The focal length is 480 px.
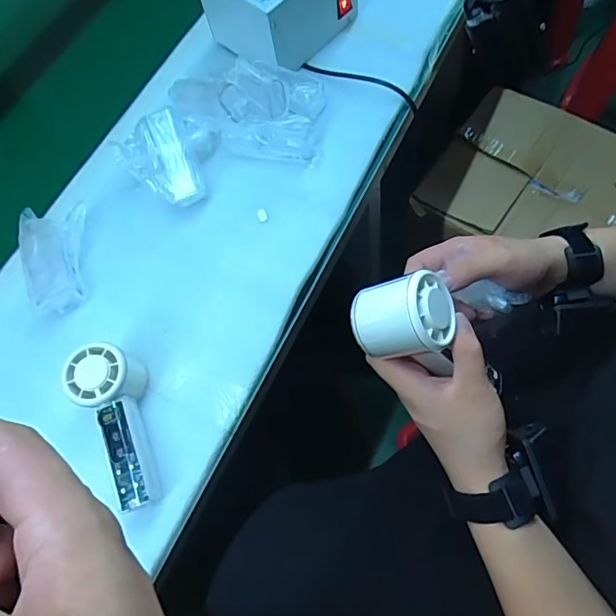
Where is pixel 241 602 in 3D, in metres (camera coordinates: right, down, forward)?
(-0.078, 0.353, 0.594)

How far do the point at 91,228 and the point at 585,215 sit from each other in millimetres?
883

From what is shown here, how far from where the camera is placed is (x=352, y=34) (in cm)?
63.9

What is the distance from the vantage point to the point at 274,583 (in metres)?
0.605

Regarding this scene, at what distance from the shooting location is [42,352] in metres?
0.548

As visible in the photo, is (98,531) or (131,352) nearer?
(98,531)

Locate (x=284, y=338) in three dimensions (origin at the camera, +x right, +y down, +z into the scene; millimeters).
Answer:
(-23, 31, 505)

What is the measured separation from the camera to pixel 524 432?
381 millimetres

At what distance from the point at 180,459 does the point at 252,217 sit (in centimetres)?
26.3

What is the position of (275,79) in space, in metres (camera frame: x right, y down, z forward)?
(-0.037, -0.265, 0.558)

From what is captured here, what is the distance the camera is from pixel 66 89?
1.121m

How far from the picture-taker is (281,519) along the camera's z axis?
619 mm

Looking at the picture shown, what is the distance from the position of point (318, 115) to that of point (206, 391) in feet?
1.103

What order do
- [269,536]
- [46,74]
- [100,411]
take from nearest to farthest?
[100,411] < [269,536] < [46,74]

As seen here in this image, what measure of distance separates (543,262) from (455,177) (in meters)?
0.623

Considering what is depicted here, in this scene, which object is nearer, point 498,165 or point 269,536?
point 269,536

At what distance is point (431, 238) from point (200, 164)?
1.772ft

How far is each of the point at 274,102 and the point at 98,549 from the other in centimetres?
51.8

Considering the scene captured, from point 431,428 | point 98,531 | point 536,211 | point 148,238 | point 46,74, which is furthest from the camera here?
point 46,74

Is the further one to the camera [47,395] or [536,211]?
[536,211]

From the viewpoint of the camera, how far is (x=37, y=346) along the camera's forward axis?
552mm

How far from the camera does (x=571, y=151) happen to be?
978 mm

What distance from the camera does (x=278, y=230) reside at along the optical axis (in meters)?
0.542
